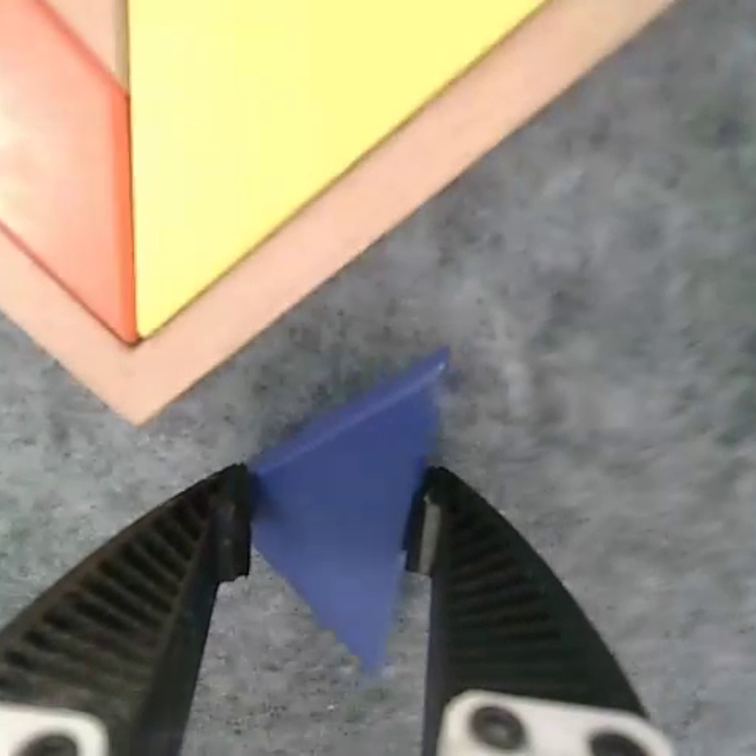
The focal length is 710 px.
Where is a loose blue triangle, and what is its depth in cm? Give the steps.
Pixel: (356, 449)
Opposite edges: (250, 472), (410, 510)
Apparent size = sqrt((410 - 250)**2 + (510 - 472)**2) = 164 px
Physical size ~ 2.7 cm
Distance = focal length * physical size / apparent size = 710 * 2.7 / 164 = 11.7 cm
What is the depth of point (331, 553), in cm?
12.4
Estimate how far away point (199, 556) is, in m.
0.103
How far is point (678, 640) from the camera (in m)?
0.141
